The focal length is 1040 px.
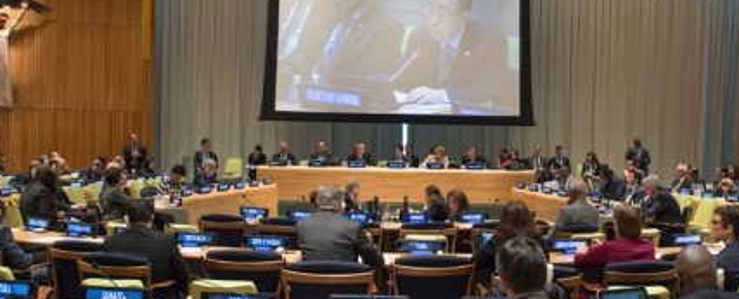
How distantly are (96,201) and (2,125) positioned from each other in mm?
9481

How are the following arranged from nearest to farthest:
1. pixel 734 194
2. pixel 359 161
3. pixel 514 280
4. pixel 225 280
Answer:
pixel 514 280 < pixel 225 280 < pixel 734 194 < pixel 359 161

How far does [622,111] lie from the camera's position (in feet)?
79.9

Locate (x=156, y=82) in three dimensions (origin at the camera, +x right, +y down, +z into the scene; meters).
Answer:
(-5.08, -1.61, 24.97)

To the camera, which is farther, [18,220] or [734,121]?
[734,121]

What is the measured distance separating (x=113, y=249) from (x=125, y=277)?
46 cm

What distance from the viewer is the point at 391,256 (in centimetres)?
789

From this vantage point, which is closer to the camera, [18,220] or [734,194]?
[18,220]

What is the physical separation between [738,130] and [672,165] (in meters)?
1.74

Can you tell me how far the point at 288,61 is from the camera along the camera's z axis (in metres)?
22.4

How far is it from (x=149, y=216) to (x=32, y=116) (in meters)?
16.4

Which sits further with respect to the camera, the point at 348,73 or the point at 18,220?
the point at 348,73

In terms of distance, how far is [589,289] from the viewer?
7.08 metres

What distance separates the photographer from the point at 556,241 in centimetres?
860

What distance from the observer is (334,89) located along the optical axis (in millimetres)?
22324

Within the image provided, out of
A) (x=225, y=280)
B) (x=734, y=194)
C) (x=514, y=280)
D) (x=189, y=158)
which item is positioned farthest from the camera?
(x=189, y=158)

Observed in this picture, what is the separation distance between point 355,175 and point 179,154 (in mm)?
6875

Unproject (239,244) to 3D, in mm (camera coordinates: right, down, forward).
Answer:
(-1306, 960, 10521)

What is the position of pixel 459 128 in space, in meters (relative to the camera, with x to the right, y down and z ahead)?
(2.22, -0.51, 25.50)

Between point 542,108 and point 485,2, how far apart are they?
3892mm

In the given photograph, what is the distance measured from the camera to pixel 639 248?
278 inches

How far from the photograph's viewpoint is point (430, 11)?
2236 centimetres

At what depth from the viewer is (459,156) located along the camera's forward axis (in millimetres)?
25726
